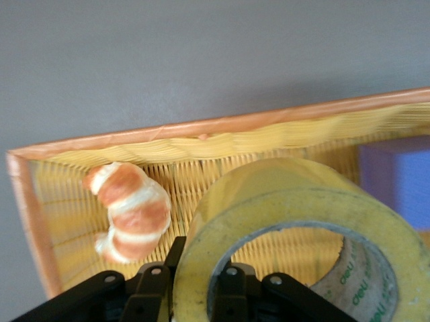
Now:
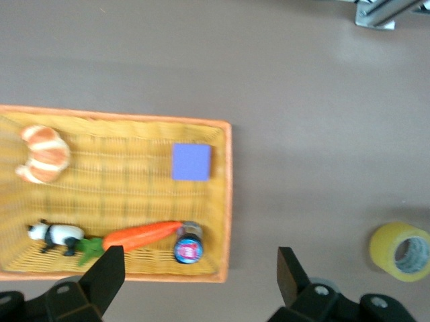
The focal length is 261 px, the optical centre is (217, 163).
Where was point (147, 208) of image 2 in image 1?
[315, 269]
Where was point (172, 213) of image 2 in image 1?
hidden
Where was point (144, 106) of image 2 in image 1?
[282, 84]
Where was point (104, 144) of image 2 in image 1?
[222, 170]
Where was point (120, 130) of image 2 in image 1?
[256, 142]
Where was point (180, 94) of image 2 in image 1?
[351, 43]
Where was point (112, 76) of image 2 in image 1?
[213, 40]
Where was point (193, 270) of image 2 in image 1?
out of view
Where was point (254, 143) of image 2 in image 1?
out of view
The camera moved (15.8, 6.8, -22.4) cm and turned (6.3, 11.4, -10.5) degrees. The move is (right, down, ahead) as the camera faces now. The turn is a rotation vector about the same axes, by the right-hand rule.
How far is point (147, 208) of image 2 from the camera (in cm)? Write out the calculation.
Same point in image 1: (315, 269)
Lens distortion: small
Corrected for the turn = (315, 269) rotated by (-6.3, -11.4, 10.5) degrees = (240, 310)
Shift in y = 310 - 208 = 102 px
Pixels from centre = 310 - 163 = 147 px
Depth = (focal length * move down - pixels from centre * move ahead) / shift = (261 * 6.8 - 147 * (-22.4)) / 102 = (1774.8 - (-3292.8)) / 102 = 5067.6 / 102 = 49.7 cm
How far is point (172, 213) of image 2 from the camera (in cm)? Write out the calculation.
Same point in image 1: hidden, so can't triangulate
Depth: about 49.9 cm
